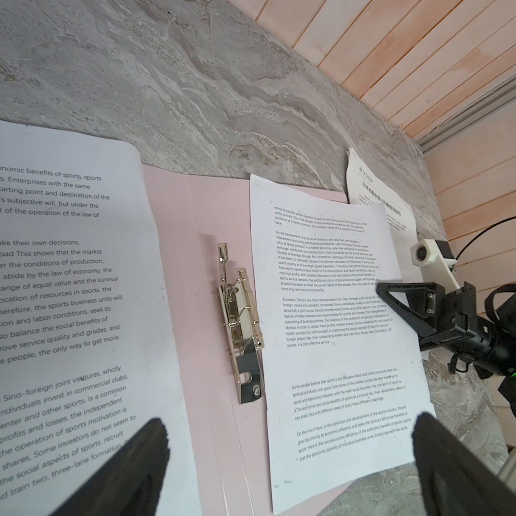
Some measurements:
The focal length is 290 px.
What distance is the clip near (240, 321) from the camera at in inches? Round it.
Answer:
It's 10 in away.
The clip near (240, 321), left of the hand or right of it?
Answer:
Pretty sure it's left.
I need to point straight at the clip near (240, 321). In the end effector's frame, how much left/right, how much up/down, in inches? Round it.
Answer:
Go 2 in left and 3 in down.
